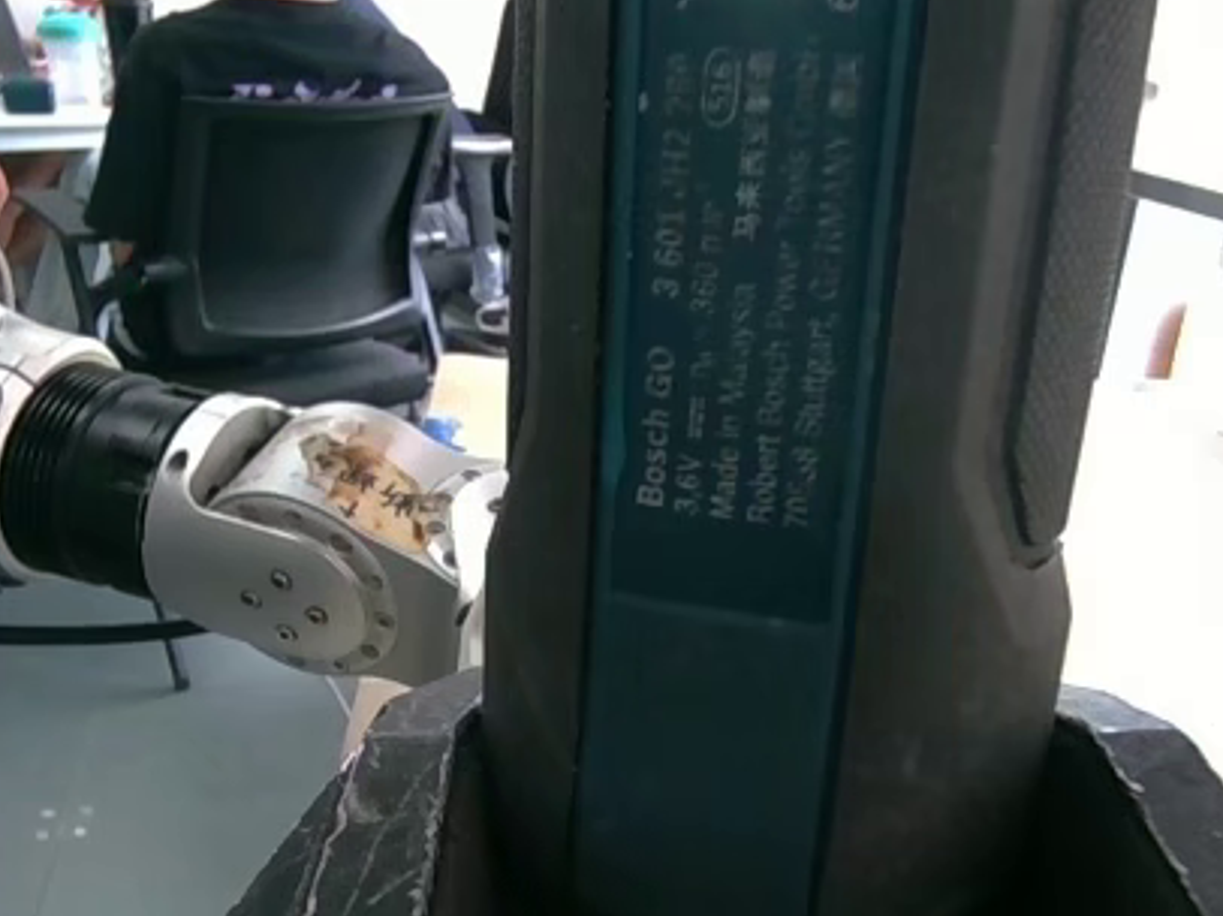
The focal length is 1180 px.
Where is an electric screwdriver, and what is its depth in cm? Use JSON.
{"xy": [826, 103], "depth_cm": 5.7}
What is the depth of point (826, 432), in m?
0.06
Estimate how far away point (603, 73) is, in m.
0.06
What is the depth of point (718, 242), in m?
0.06
